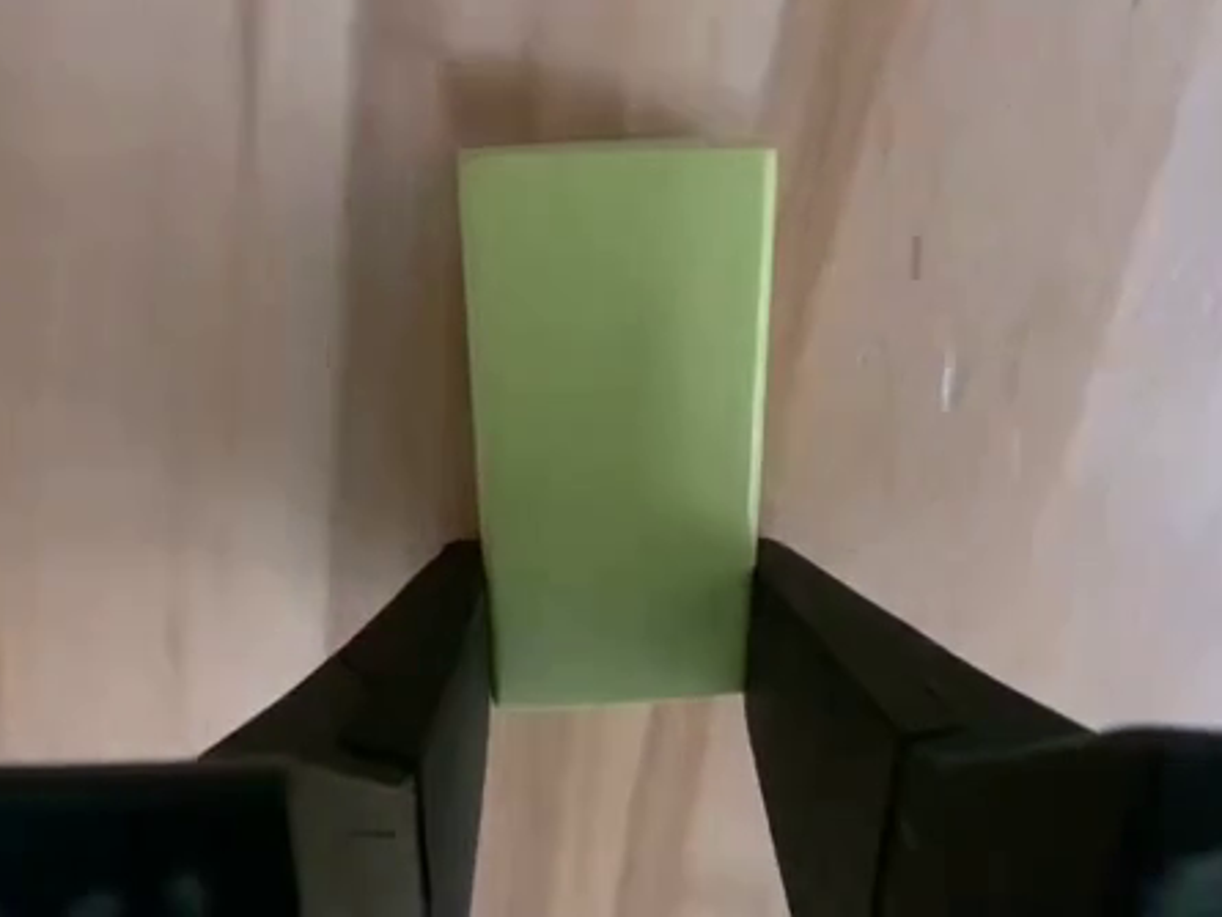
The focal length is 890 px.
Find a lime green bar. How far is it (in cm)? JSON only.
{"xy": [619, 231], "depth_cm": 8.4}
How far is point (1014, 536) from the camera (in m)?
0.110
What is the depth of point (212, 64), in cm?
9.4
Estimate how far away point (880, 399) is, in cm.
10.4
